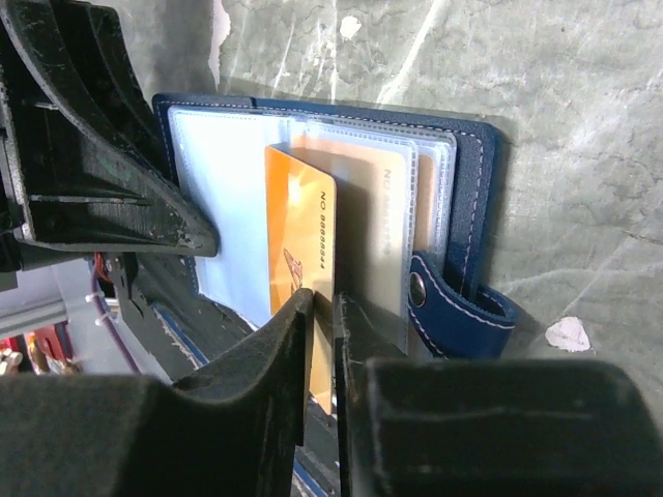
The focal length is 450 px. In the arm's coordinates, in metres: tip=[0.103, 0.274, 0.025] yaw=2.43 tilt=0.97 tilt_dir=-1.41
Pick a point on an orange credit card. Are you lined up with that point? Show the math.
Orange credit card: at (301, 188)
Where the gripper would land if lowered straight down: (324, 302)
Error right in the image ≈ -0.011 m
Error up in the image ≈ 0.036 m
Image right, in the arm's axes = (cos(yaw), sin(yaw)) = (cos(2.43), sin(2.43)) = (-0.757, 0.653)
Image up, in the arm's axes = (-sin(yaw), cos(yaw)) = (-0.653, -0.757)
Move = error right × image right + error up × image up = -0.011 × (-0.757, 0.653) + 0.036 × (-0.653, -0.757) = (-0.015, -0.034) m
New position = tip + move = (0.103, 0.274) + (-0.015, -0.034) = (0.088, 0.240) m
Distance to move = √((-0.015)² + (-0.034)²) = 0.037 m
Lined up (within 0.02 m)? 0.037 ≥ 0.02, so no
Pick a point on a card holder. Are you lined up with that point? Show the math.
Card holder: at (463, 315)
Where the gripper would land if lowered straight down: (324, 302)
Error right in the image ≈ 0.049 m
Error up in the image ≈ 0.012 m, ignoring height (the point only appears below the landing spot because of the viewpoint)
Image right, in the arm's axes = (cos(yaw), sin(yaw)) = (cos(2.43), sin(2.43)) = (-0.757, 0.653)
Image up, in the arm's axes = (-sin(yaw), cos(yaw)) = (-0.653, -0.757)
Move = error right × image right + error up × image up = 0.049 × (-0.757, 0.653) + 0.012 × (-0.653, -0.757) = (-0.045, 0.023) m
New position = tip + move = (0.103, 0.274) + (-0.045, 0.023) = (0.058, 0.297) m
Distance to move = √((-0.045)² + 0.023²) = 0.051 m
Lined up (within 0.02 m)? 0.051 ≥ 0.02, so no
